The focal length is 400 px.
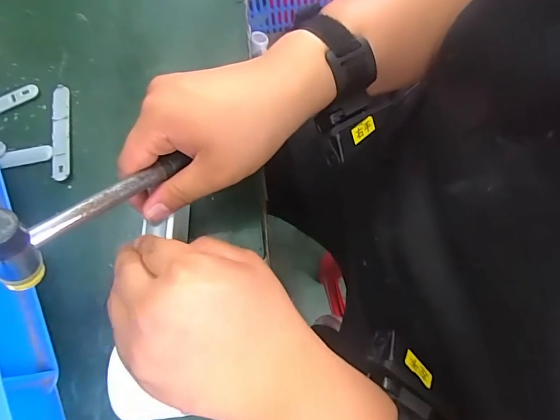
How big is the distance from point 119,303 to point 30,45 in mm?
309

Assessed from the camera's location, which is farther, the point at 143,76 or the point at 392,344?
the point at 143,76

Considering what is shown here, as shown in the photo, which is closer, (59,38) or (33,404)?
(33,404)

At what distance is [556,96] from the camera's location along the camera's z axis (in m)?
0.20

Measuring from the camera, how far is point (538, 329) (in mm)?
193

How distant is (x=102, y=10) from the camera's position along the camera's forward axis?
39.4 cm

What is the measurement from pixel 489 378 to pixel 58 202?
345mm

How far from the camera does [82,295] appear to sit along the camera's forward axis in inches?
12.87

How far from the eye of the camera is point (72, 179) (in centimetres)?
34.9

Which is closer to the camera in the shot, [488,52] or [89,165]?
[488,52]

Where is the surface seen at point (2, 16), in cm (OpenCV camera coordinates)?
(-28.2, -19.6, 40.5)

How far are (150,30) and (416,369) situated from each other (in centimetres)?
37.8

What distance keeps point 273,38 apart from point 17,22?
2.963 feet

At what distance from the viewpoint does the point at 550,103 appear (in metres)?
0.20

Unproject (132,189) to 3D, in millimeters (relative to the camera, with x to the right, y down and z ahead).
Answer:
(-98, -13, 265)

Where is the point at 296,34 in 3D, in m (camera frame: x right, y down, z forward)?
(0.012, -0.123, 0.281)

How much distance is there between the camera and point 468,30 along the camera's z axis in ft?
0.81

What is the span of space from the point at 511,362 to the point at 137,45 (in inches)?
15.44

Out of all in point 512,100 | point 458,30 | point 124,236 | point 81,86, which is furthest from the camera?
point 81,86

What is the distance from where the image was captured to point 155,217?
0.931ft

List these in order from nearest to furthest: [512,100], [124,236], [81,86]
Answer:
1. [512,100]
2. [124,236]
3. [81,86]

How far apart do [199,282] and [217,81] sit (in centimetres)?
13.4

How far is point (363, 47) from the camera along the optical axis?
274 mm
